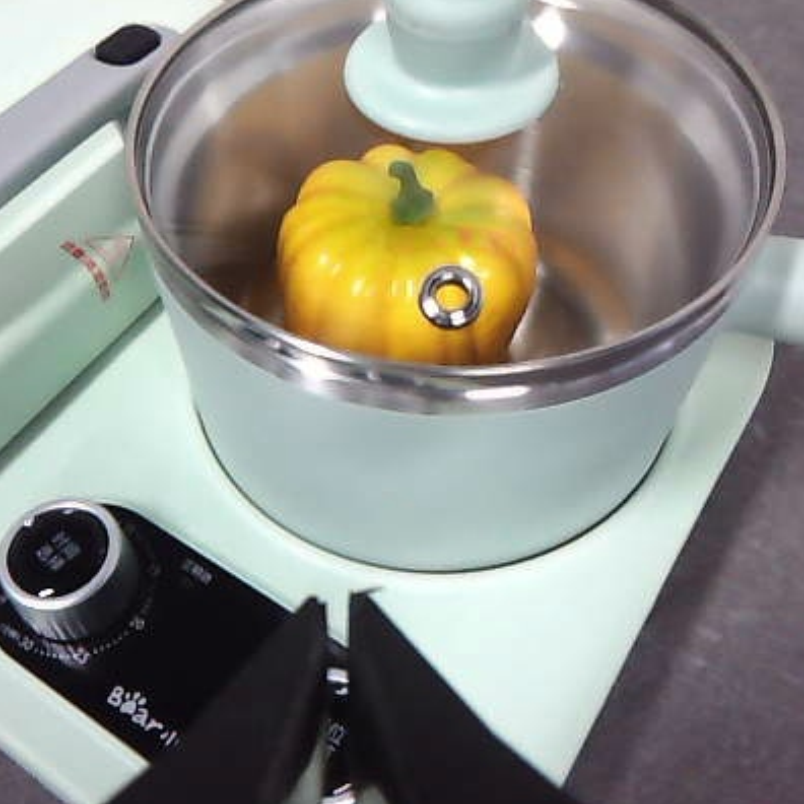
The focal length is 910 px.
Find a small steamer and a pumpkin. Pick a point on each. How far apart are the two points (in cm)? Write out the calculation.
Small steamer: pixel (459, 433), depth ~ 20.1 cm
Pumpkin: pixel (403, 258), depth ~ 25.5 cm
Offset across the image ~ 4.8 cm
Depth offset = 25.5 - 20.1 = 5.4 cm
Distance = sqrt(offset across the image**2 + depth offset**2) = sqrt(4.8**2 + 5.4**2) = 7.2 cm
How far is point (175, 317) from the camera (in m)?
0.230
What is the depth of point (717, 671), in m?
0.294
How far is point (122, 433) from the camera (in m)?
0.289
